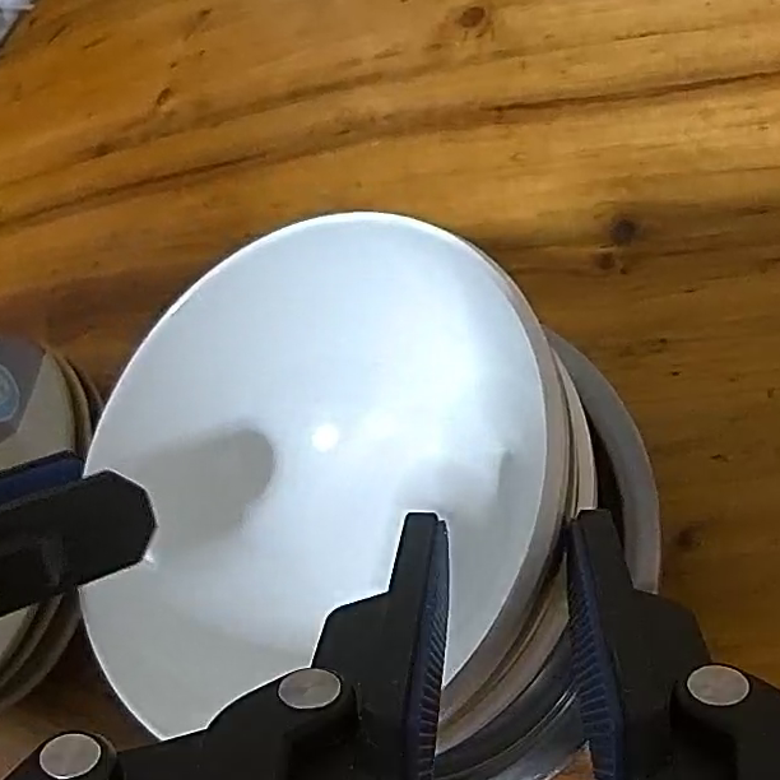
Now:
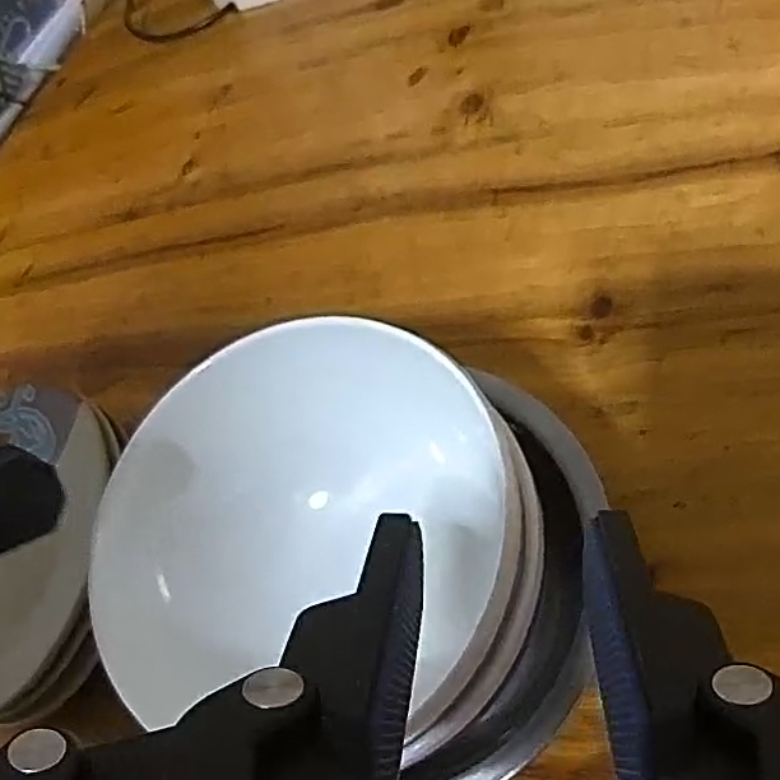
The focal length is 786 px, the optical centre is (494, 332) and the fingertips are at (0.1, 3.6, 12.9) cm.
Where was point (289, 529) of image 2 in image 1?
[291, 481]
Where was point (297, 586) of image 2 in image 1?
[304, 544]
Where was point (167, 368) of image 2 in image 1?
[141, 312]
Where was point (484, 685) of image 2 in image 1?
[524, 666]
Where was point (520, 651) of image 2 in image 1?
[563, 642]
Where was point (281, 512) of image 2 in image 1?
[280, 464]
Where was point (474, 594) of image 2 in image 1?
[512, 548]
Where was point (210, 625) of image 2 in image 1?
[207, 594]
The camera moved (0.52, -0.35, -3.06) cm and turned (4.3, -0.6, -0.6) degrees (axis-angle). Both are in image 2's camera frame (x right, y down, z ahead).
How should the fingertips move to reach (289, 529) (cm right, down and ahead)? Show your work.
Match in image 1: (291, 481)
Lens distortion: too large to triangulate
Depth ~ 18.1 cm
Right of the camera ~ -4.9 cm
Down from the camera ~ 4.8 cm
Offset = (right, down, depth) - fingertips = (-4.9, 4.8, 18.1) - (0.1, 3.6, 12.9) = (-5.0, 1.2, 5.2) cm
Is that point where the fingertips would close? no
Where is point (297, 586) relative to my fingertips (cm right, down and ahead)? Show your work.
Match in image 1: (304, 544)
Lens distortion: too large to triangulate
Depth ~ 17.4 cm
Right of the camera ~ -4.6 cm
Down from the camera ~ 6.0 cm
Offset = (right, down, depth) - fingertips = (-4.6, 6.0, 17.4) - (0.1, 3.6, 12.9) = (-4.7, 2.4, 4.5) cm
Is that point where the fingertips would close? no
